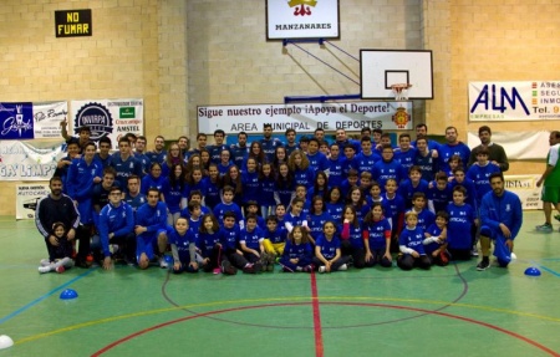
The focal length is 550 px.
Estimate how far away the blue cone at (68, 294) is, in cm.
613.7
